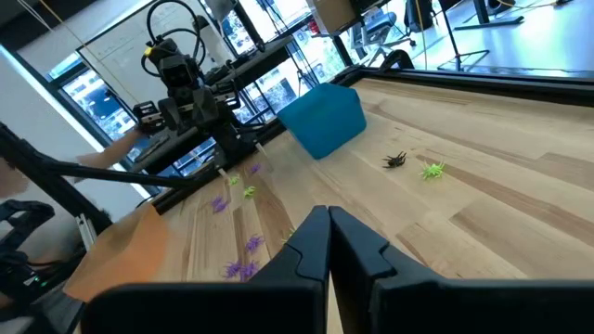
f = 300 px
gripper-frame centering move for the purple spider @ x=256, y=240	left by 7.8 centimetres, then down by 19.0 centimetres
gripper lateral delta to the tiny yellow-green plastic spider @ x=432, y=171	right by 13.6 centimetres
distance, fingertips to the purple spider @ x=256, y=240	33.4 centimetres
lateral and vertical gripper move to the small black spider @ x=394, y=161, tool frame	right by 10.9 centimetres, then down by 7.7 centimetres
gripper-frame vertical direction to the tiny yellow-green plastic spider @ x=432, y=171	down
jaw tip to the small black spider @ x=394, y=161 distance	30.7 centimetres
